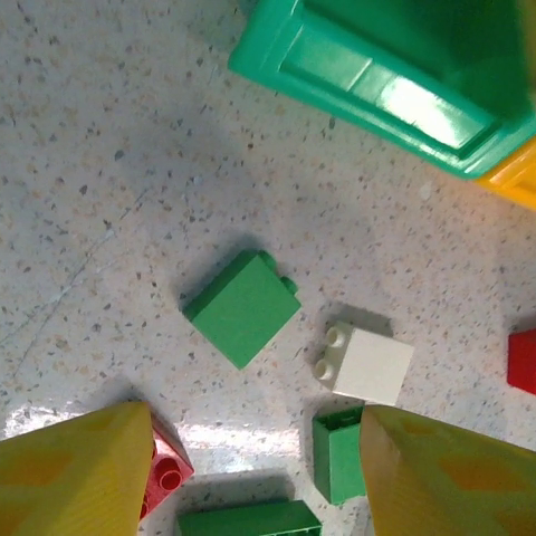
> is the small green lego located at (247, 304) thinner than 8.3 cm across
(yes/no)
Yes
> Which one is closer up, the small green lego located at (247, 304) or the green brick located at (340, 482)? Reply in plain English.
The closer one is the small green lego.
